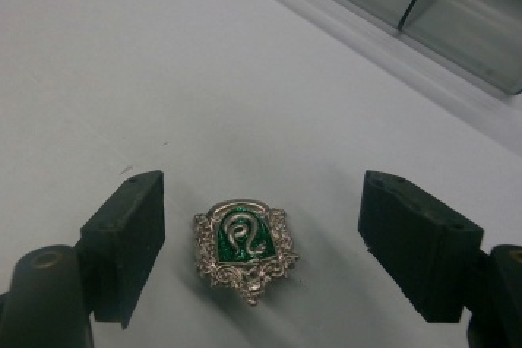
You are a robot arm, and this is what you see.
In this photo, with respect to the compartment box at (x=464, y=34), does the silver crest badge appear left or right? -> left
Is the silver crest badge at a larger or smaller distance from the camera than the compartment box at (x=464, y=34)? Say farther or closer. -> closer
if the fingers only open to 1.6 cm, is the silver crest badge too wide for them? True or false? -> true
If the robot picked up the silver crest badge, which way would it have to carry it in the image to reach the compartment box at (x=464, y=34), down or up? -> up
